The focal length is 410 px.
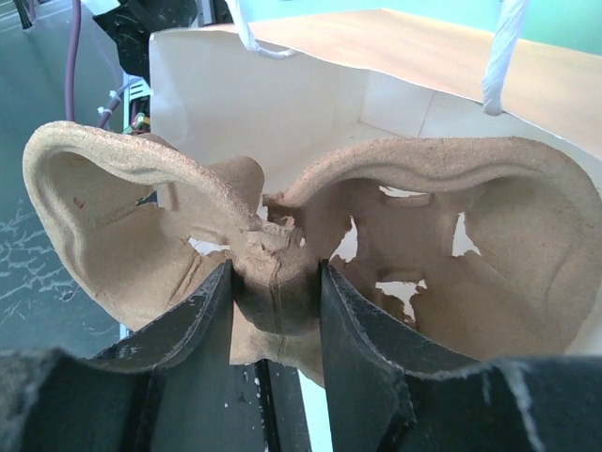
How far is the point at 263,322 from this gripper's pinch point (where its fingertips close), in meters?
0.019

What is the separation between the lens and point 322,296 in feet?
0.418

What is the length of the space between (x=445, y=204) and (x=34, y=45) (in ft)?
2.296

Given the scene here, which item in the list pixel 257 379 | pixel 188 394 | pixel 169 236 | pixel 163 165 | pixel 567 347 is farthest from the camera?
pixel 257 379

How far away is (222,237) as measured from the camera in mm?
145

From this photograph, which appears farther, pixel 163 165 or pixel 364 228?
pixel 364 228

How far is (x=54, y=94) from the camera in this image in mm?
540

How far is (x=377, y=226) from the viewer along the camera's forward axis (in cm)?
14.8

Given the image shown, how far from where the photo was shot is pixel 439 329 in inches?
5.92

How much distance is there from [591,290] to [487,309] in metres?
0.031

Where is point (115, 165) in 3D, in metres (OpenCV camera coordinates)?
(-0.058, -0.019, 0.123)

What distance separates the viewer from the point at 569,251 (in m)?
0.124

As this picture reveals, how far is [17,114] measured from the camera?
0.535m

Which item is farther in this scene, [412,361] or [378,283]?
[378,283]

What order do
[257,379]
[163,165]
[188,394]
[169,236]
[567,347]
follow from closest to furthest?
1. [188,394]
2. [163,165]
3. [567,347]
4. [169,236]
5. [257,379]

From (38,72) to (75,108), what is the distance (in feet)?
0.394

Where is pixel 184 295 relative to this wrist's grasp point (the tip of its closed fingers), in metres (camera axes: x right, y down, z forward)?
(-0.037, 0.010, 0.009)

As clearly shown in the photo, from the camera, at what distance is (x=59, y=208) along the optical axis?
139 mm

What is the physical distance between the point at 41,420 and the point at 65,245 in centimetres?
13.6

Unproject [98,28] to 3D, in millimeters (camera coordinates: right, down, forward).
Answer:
(-304, -295, 587)

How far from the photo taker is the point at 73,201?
0.141 metres

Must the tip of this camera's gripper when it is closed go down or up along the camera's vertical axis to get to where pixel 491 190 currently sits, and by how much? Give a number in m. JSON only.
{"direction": "up", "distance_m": 0.028}

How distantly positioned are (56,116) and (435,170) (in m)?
0.557

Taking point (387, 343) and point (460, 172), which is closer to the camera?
point (387, 343)

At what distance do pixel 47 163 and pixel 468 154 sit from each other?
132 mm

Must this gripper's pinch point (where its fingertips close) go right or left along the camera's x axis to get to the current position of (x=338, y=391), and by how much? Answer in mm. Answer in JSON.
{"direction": "right", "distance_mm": 18}

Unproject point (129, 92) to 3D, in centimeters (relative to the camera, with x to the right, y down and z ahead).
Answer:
(-22.4, -17.3, 51.5)
